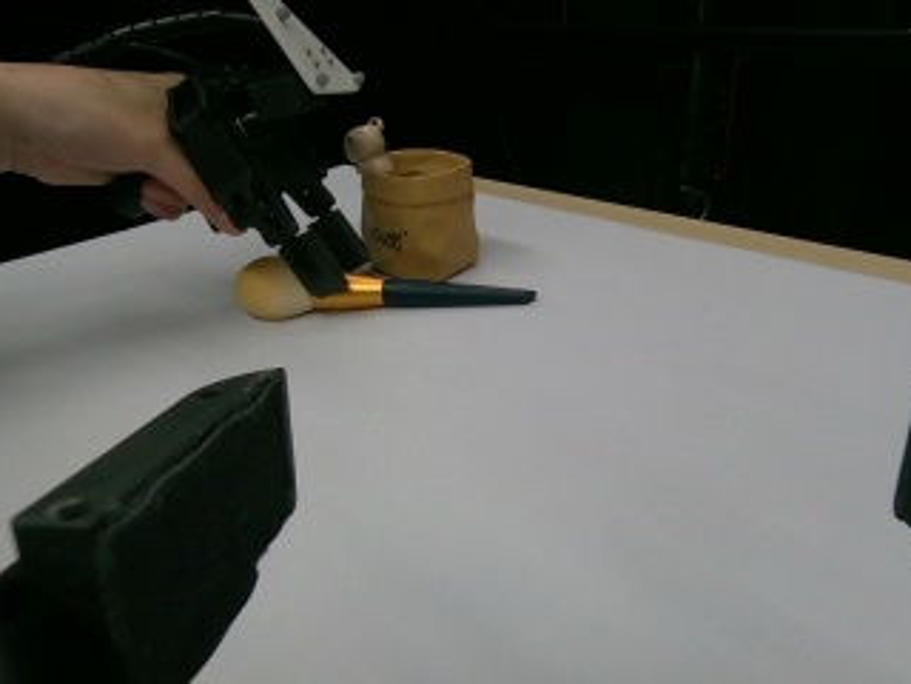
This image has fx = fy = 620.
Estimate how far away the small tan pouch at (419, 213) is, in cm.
42.1
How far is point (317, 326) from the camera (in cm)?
39.2
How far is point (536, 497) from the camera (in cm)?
25.5
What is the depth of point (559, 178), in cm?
168.6
